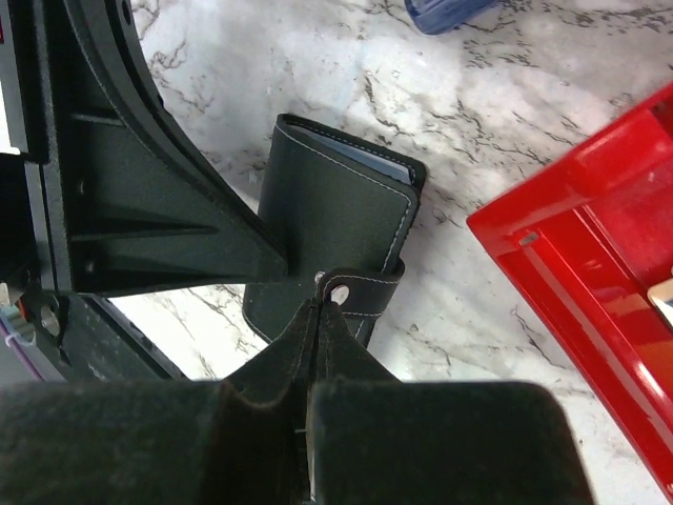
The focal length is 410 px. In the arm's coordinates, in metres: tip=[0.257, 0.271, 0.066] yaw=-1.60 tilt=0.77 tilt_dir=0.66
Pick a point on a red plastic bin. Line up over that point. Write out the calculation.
Red plastic bin: at (580, 236)
Going straight down, the gripper lands at: (385, 268)
Error right in the picture ~ 0.076 m
Error up in the picture ~ 0.030 m
Picture right, in the arm's axes = (cos(yaw), sin(yaw)) = (cos(-1.60), sin(-1.60)) = (-0.029, -1.000)
Picture up, in the arm's axes = (-sin(yaw), cos(yaw)) = (1.000, -0.029)
Move = error right * picture right + error up * picture up = 0.076 * (-0.029, -1.000) + 0.030 * (1.000, -0.029) = (0.028, -0.077) m
Goal = tip + move = (0.257, 0.271) + (0.028, -0.077) = (0.285, 0.194) m
Distance to move = sqrt(0.028**2 + (-0.077)**2) = 0.082 m
Lined up before the move (within 0.02 m)? 0.082 >= 0.02, so no
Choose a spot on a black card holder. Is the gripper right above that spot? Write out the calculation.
Black card holder: at (340, 200)
Going straight down, the gripper lands at: (385, 268)
Error right in the picture ~ -0.006 m
Error up in the picture ~ 0.036 m
Picture right, in the arm's axes = (cos(yaw), sin(yaw)) = (cos(-1.60), sin(-1.60)) = (-0.029, -1.000)
Picture up, in the arm's axes = (-sin(yaw), cos(yaw)) = (1.000, -0.029)
Move = error right * picture right + error up * picture up = -0.006 * (-0.029, -1.000) + 0.036 * (1.000, -0.029) = (0.036, 0.005) m
Goal = tip + move = (0.257, 0.271) + (0.036, 0.005) = (0.293, 0.276) m
Distance to move = sqrt(0.036**2 + 0.005**2) = 0.036 m
Lined up (within 0.02 m)? 0.036 >= 0.02, so no
